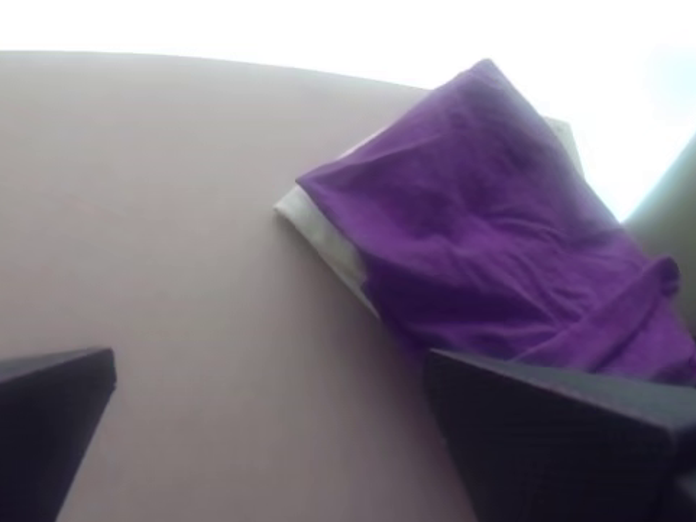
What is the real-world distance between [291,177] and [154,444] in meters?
0.268

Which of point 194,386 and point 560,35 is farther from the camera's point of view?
point 560,35

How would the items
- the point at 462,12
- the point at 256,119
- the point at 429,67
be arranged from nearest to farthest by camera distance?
the point at 256,119
the point at 462,12
the point at 429,67

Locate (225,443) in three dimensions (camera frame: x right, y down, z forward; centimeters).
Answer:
(-8.5, 13.2, 33.3)

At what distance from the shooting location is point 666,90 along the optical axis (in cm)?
62.7

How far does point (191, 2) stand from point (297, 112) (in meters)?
0.268

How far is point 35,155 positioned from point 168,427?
1.052ft

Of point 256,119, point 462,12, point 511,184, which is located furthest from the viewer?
point 462,12

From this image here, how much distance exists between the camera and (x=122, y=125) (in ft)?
1.542

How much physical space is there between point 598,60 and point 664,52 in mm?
114

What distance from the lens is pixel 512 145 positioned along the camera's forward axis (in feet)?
1.191

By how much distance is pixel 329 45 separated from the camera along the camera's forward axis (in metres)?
0.650

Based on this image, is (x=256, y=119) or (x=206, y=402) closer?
(x=206, y=402)

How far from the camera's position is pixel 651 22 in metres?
0.539

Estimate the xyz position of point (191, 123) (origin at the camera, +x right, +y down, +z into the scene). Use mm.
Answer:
(-159, -142, 481)

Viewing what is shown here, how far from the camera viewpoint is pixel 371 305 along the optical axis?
0.363 meters

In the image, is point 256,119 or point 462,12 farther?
point 462,12

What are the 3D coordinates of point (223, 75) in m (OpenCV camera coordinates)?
(-0.137, -0.211, 0.524)

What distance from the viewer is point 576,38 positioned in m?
0.589

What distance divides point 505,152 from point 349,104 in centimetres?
21.7

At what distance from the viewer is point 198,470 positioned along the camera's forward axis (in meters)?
0.320

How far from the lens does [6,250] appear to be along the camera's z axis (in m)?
0.378

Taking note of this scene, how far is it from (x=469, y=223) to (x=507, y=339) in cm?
8.8
